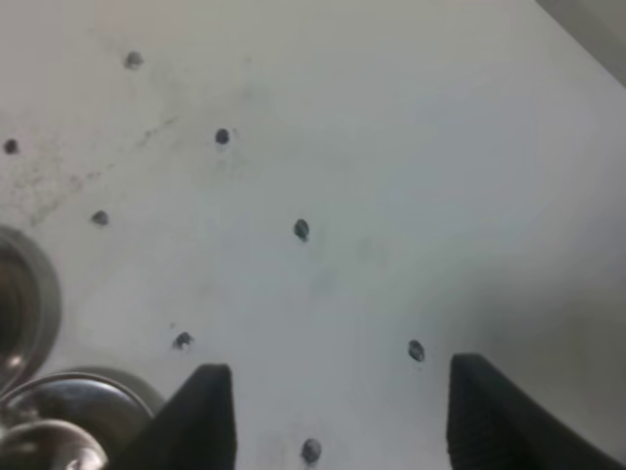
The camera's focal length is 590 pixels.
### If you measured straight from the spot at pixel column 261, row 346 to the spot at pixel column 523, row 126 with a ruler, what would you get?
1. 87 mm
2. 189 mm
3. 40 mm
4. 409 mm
2

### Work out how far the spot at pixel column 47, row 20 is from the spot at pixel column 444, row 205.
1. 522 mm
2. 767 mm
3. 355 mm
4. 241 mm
4

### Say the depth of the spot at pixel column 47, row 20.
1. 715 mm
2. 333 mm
2

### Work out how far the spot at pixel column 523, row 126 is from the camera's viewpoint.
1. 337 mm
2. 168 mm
1

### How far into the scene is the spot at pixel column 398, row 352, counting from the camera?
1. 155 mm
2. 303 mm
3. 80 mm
2

